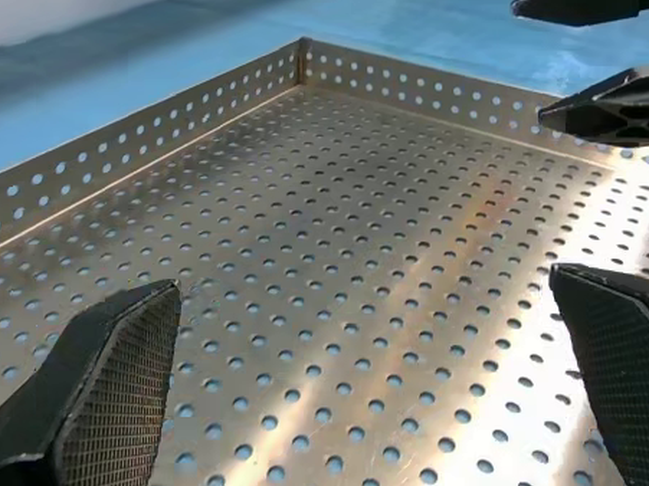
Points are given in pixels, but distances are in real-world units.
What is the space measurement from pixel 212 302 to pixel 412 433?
0.11m

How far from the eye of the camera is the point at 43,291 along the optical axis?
0.867 feet

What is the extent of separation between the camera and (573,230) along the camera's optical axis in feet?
1.02

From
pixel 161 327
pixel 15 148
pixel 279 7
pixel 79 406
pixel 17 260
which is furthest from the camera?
pixel 279 7

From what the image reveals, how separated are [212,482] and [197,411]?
28mm

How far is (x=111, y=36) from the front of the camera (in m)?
0.56

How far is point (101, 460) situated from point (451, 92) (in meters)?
0.38

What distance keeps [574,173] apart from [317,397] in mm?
235

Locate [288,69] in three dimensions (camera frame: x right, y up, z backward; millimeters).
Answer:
(-30, 142, -451)

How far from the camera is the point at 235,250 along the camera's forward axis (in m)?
0.29

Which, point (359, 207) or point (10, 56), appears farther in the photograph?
point (10, 56)

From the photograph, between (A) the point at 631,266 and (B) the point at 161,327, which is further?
(A) the point at 631,266

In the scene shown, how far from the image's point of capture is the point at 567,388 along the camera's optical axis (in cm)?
22.8

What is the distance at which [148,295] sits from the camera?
0.297 feet

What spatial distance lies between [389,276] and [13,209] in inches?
7.89

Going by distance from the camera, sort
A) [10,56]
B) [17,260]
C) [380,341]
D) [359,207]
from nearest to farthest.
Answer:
[380,341] → [17,260] → [359,207] → [10,56]

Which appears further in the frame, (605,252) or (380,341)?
(605,252)

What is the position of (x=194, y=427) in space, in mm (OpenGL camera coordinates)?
(-48, -69, -209)

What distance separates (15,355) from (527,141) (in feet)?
1.08

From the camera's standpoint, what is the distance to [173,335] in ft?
0.33

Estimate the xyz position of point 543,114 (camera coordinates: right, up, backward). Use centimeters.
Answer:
(8.2, 4.8, -20.9)

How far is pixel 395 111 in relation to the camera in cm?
42.6

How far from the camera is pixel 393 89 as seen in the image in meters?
0.42
